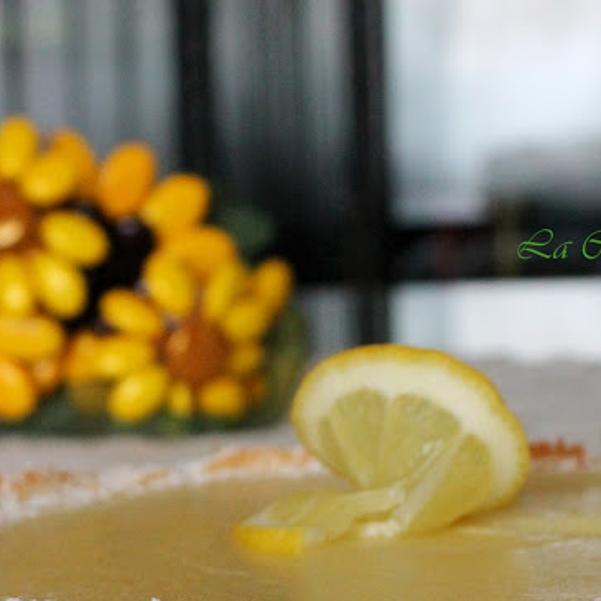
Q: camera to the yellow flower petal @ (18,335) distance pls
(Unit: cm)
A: 81.1 centimeters.
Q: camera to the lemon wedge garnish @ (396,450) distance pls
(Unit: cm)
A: 50.4 centimeters.
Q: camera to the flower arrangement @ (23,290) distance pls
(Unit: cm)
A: 80.7 centimeters.
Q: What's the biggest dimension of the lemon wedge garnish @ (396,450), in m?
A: 0.059 meters.
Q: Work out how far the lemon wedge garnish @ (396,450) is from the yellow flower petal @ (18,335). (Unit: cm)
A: 32.7 centimeters.
